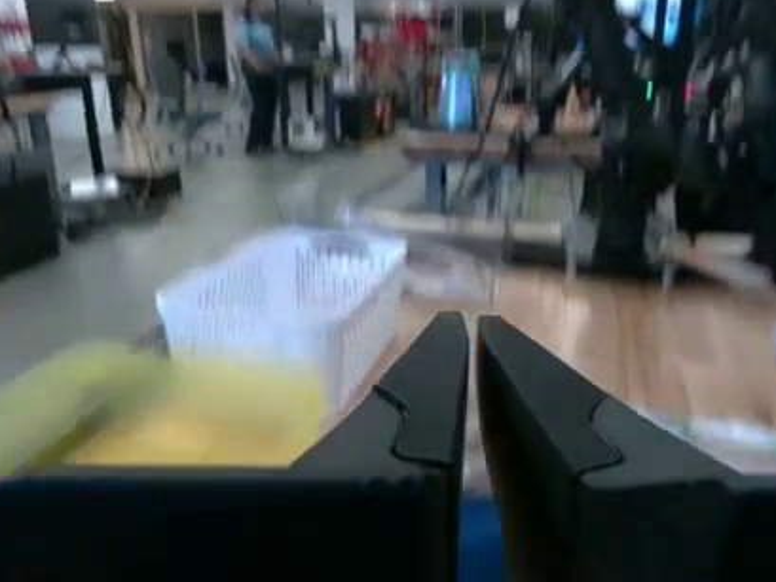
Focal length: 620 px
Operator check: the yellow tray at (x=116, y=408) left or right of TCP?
left
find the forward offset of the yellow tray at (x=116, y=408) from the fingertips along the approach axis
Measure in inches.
10.6 in
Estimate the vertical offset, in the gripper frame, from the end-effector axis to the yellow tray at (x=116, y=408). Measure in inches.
down 7.8 in
